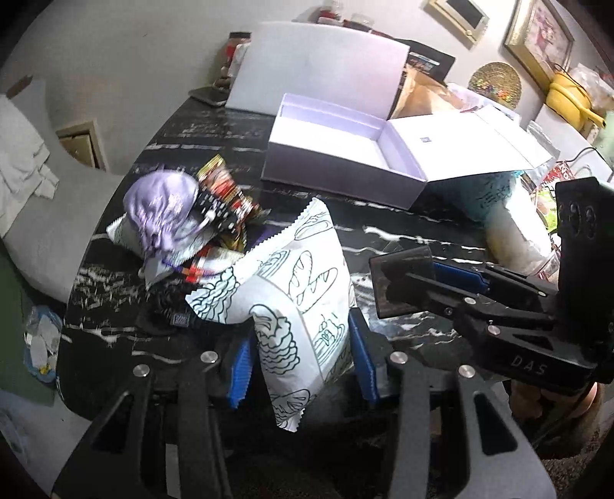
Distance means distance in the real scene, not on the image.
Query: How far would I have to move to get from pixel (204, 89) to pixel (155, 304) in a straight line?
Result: 561 mm
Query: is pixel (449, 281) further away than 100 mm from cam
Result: yes
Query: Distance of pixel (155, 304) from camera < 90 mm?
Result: no
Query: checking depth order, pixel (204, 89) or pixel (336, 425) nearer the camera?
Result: pixel (336, 425)
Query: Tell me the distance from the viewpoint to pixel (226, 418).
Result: 137 mm
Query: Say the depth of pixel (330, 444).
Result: 140 mm
